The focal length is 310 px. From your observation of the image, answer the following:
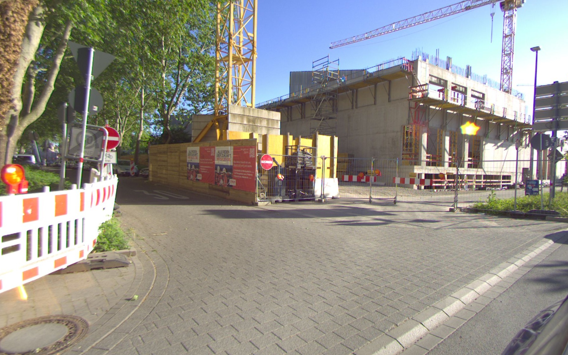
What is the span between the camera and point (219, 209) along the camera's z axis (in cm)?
986

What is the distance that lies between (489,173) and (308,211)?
3831 cm

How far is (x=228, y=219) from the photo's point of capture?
8.20 m

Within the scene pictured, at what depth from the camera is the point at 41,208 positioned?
11.3 feet

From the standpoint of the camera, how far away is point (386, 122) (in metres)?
29.9

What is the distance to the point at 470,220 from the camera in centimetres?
960

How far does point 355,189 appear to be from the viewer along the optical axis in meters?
20.9

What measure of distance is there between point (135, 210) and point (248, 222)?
3.51 metres

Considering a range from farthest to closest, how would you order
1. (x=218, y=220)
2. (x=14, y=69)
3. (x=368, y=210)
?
(x=368, y=210) → (x=218, y=220) → (x=14, y=69)

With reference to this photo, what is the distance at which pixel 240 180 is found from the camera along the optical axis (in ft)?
41.7

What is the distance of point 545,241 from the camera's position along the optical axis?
278 inches

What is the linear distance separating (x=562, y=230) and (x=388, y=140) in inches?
857

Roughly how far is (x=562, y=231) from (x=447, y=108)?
2398 cm

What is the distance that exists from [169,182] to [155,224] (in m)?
12.7

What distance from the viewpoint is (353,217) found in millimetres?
9522

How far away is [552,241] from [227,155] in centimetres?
1103

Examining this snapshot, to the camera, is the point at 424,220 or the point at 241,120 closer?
the point at 424,220

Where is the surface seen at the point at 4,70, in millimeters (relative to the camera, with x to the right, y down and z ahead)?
(-4210, -1555, 4634)

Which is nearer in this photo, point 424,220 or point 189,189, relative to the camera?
point 424,220

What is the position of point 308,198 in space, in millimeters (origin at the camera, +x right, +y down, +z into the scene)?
(1154, 963, 14539)

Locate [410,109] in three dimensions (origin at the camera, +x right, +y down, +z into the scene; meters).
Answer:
(11.43, -5.92, 27.73)

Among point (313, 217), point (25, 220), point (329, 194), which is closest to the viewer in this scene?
point (25, 220)
